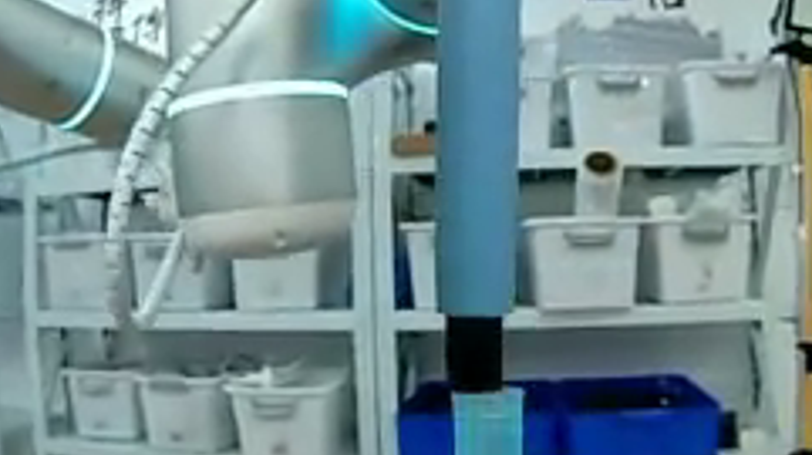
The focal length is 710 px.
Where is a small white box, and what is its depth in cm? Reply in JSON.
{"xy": [621, 102], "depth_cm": 188.5}
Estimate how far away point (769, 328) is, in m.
2.283
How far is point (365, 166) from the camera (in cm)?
188.7
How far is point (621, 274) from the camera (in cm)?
178.0
